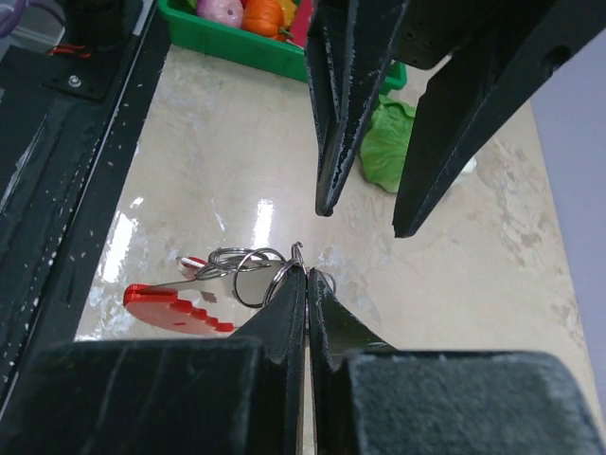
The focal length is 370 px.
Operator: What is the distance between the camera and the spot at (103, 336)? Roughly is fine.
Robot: about 38 cm
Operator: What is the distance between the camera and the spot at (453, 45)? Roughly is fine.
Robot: about 15 cm
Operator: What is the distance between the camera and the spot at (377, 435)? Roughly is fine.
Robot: about 3 cm
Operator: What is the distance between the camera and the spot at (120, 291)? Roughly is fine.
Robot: about 40 cm
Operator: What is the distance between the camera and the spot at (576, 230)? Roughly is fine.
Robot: about 64 cm
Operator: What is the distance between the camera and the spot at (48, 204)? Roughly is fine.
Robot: about 40 cm
